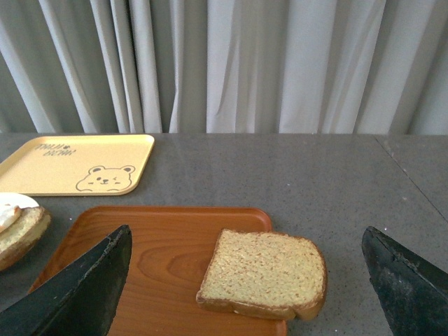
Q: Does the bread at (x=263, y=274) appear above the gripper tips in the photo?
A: No.
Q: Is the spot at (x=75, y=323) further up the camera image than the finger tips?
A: No.
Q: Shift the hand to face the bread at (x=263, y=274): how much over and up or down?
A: Move 38 millimeters to the right and 204 millimeters down to align with the bread at (x=263, y=274).
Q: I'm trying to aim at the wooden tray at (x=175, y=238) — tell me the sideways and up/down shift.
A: Jog 82 millimeters to the left and 225 millimeters down.
